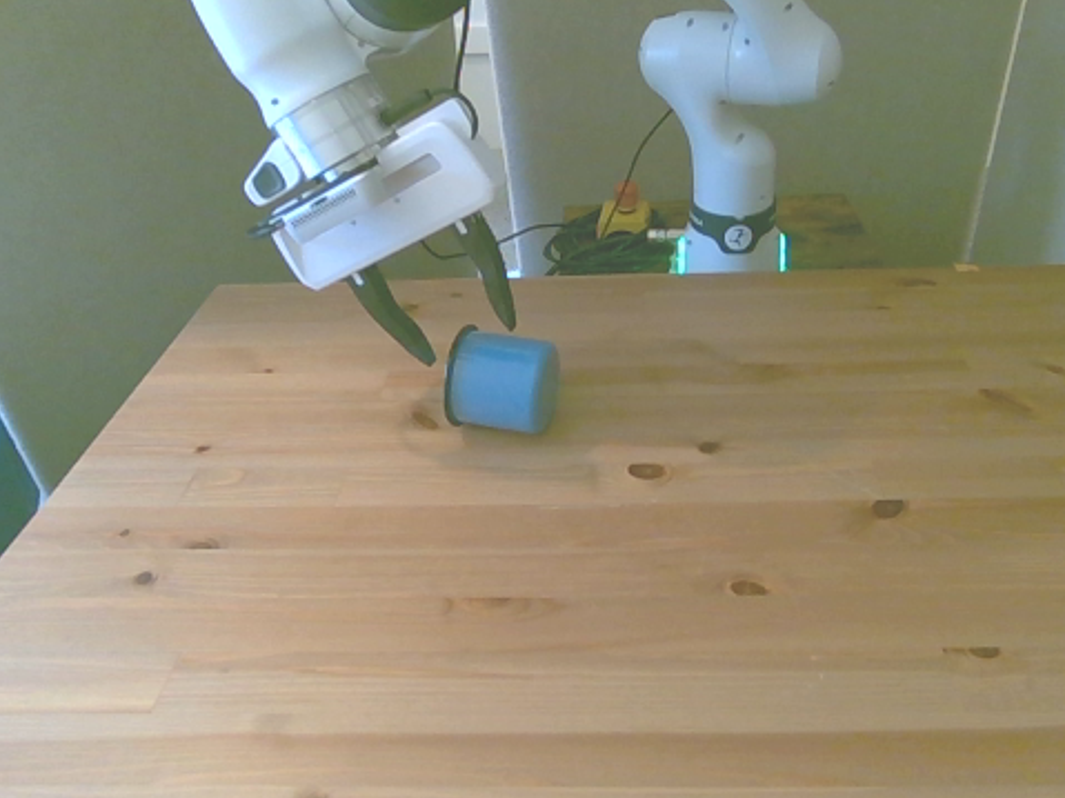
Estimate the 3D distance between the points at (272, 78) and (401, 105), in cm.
9.0
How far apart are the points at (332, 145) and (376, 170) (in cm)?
3.8
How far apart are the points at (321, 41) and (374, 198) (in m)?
0.118
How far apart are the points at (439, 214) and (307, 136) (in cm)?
10.7
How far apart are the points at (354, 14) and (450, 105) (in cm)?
8.9
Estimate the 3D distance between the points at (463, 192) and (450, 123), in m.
0.050
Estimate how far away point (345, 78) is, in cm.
64.1
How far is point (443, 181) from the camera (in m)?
0.653
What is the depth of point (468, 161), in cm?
64.1
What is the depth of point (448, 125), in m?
0.637
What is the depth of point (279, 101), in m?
0.627
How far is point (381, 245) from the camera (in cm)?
69.1
